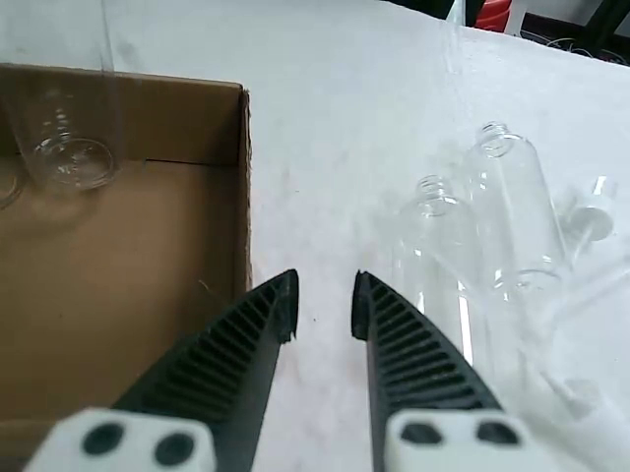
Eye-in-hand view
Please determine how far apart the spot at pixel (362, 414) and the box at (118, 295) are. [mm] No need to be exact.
123
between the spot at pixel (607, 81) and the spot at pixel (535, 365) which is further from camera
spot at pixel (607, 81)
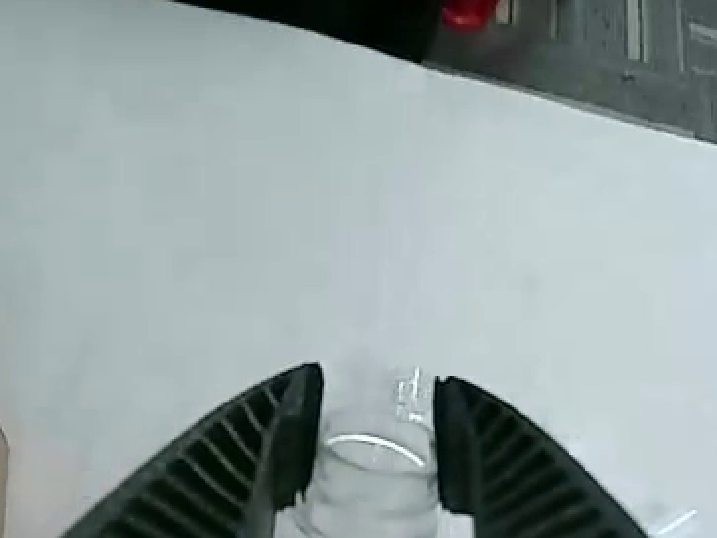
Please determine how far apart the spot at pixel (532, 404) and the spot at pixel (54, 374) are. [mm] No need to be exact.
202
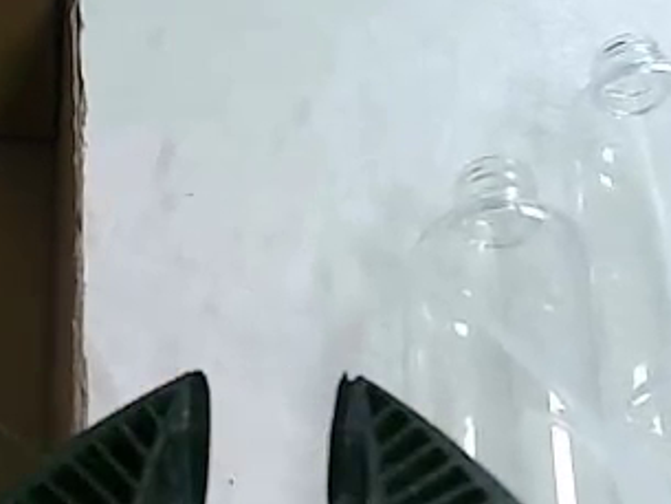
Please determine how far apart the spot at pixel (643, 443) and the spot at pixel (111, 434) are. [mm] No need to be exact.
166
